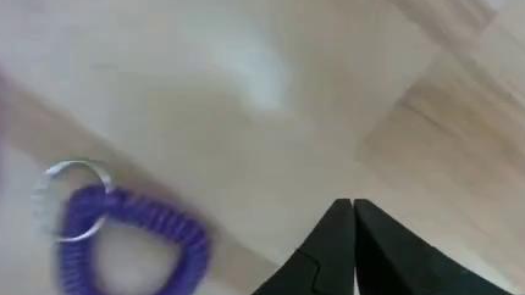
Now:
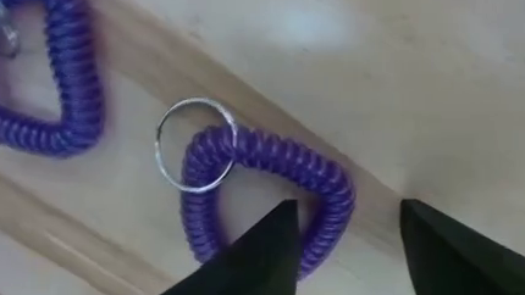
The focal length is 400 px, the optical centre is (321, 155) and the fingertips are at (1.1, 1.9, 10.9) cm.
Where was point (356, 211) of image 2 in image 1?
[213, 260]
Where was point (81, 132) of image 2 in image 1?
out of view
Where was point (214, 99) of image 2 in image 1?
[92, 162]
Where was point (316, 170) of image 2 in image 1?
[178, 225]
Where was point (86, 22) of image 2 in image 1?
out of view
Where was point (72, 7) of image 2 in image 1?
out of view
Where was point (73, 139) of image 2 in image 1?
out of view
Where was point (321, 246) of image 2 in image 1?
[181, 289]
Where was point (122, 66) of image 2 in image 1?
[8, 136]
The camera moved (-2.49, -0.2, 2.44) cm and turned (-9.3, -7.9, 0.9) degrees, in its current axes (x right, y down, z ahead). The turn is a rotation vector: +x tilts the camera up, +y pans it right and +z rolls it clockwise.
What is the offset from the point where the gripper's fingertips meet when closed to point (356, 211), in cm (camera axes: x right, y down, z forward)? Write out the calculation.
Same point in image 1: (213, 260)
Lens distortion: small
With the camera's turn undone = (213, 260) rotated by (9.3, 7.9, -0.9) degrees = (274, 192)
Shift in x = 274 − 356 = -82 px
Pixels from centre = 274 − 321 = -47 px
Depth = (focal length × move right − pixels from centre × move ahead) ÷ shift = (400 × (-2.49) − (-47) × 2.44) ÷ (-82) = (-996 − (-114.68)) ÷ (-82) = -881.32 ÷ (-82) = 10.7 cm
Right of the camera = (x − centre x) × depth ÷ focal length = (356 − 321) × 10.7 ÷ 400 = 0.9 cm
Down from the camera = (y − centre y) × depth ÷ focal length = (211 − 155) × 10.7 ÷ 400 = 1.5 cm
Offset = (right, down, depth) − fingertips = (0.9, 1.5, 10.7) − (1.1, 1.9, 10.9) = (-0.2, -0.4, -0.2) cm
Between the fingers? yes
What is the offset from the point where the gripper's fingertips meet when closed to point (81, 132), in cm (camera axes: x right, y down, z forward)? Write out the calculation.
Same point in image 1: out of view, so can't triangulate
Estimated depth ≈ 10.3 cm
Right of the camera = (x − centre x) × depth ÷ focal length = (81 − 321) × 10.3 ÷ 400 = -6.2 cm
Down from the camera = (y − centre y) × depth ÷ focal length = (132 − 155) × 10.3 ÷ 400 = -0.6 cm
Offset = (right, down, depth) − fingertips = (-6.2, -0.6, 10.3) − (1.1, 1.9, 10.9) = (-7.3, -2.5, -0.6) cm
Between the fingers? no
